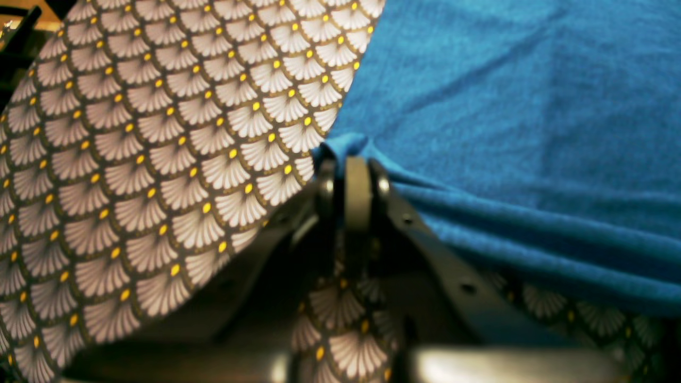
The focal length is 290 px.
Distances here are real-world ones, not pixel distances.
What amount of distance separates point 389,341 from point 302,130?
0.149m

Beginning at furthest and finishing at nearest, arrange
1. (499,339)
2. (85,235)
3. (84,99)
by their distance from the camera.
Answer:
(84,99)
(85,235)
(499,339)

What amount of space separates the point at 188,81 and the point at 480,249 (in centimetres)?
23.4

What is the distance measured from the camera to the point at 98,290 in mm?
167

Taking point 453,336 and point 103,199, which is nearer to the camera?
point 453,336

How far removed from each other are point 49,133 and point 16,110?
0.035m

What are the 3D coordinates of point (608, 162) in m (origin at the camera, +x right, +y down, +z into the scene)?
(0.191, -0.023, 0.207)

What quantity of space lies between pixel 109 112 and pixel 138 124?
0.024m

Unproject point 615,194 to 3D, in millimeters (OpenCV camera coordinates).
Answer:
(187, 0, 199)

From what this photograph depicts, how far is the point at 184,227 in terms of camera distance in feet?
0.595

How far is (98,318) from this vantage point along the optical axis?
0.534 ft

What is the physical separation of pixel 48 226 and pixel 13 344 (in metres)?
0.068

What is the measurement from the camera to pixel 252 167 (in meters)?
0.197

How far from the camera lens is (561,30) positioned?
0.248m

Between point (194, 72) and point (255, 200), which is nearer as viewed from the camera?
point (255, 200)

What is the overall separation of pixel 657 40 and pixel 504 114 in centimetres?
18.2

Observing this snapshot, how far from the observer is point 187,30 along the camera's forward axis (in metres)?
0.234

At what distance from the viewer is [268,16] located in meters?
0.242

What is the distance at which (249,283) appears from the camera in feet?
0.201

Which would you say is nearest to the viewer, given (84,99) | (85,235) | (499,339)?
(499,339)

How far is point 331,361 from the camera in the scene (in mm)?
160

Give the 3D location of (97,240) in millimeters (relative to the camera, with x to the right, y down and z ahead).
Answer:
(-153, 28, 177)

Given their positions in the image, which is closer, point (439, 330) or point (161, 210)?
point (439, 330)
